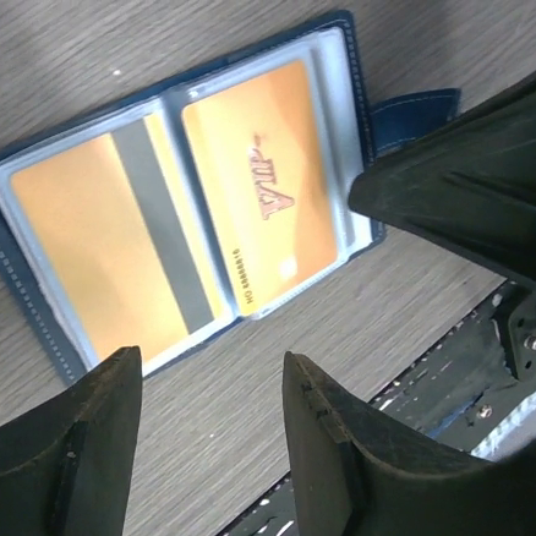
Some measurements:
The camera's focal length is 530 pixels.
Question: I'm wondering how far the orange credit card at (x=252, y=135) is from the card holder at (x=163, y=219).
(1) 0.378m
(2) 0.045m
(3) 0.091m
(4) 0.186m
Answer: (2) 0.045m

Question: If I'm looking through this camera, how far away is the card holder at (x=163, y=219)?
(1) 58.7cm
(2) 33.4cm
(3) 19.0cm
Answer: (3) 19.0cm

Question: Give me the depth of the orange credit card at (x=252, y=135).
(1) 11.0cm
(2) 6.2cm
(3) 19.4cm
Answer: (3) 19.4cm

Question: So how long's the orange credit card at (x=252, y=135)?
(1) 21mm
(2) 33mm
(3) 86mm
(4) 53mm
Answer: (3) 86mm

